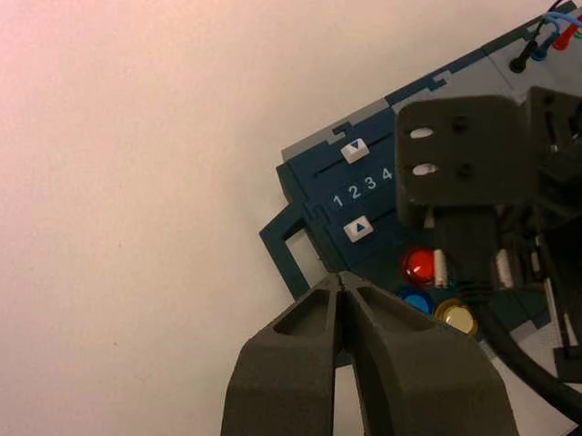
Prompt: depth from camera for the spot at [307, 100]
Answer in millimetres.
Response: 426 mm

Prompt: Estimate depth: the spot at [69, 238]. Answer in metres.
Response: 0.41 m

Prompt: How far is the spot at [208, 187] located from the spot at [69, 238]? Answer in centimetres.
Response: 15 cm

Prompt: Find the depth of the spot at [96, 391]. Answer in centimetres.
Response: 37 cm

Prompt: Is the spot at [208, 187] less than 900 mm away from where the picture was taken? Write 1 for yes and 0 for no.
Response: 1

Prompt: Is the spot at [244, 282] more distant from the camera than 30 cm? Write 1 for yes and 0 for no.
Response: 1

